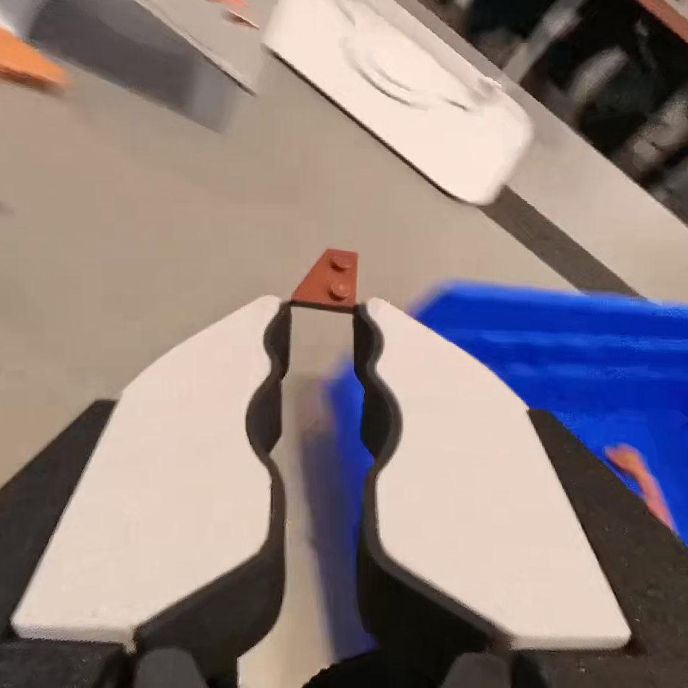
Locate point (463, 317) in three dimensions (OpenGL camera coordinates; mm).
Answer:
(45, 10, -233)

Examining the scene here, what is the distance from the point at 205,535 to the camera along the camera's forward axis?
0.07 meters

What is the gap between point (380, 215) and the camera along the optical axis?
377 millimetres

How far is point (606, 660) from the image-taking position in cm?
6.3

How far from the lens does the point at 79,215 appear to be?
28.0cm

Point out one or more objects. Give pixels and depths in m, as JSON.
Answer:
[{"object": "brown wedge", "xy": [327, 279], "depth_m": 0.144}]

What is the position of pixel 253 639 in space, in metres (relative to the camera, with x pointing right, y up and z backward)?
(-0.012, -0.037, -0.075)

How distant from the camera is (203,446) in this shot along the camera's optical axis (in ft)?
0.28

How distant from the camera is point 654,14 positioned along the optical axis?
1.37 meters

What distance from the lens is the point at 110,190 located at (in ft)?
0.97

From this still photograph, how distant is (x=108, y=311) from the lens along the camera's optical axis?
263 mm
